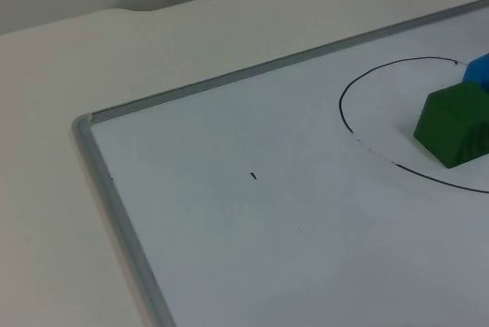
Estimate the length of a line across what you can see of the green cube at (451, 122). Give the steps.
Physical size ≈ 7.0 cm
Endpoints: (451, 87), (451, 167)
Apparent size = 167 - 87 = 80 px
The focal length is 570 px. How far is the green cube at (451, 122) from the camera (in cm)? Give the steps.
Depth = focal length × physical size / apparent size = 570 × 7.0 / 80 = 49.9 cm
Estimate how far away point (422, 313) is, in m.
0.42
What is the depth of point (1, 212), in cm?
51.0
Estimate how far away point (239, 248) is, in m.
0.47
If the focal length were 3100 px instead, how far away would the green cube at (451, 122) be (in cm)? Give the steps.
Depth = focal length × physical size / apparent size = 3100 × 7.0 / 80 = 271.2 cm
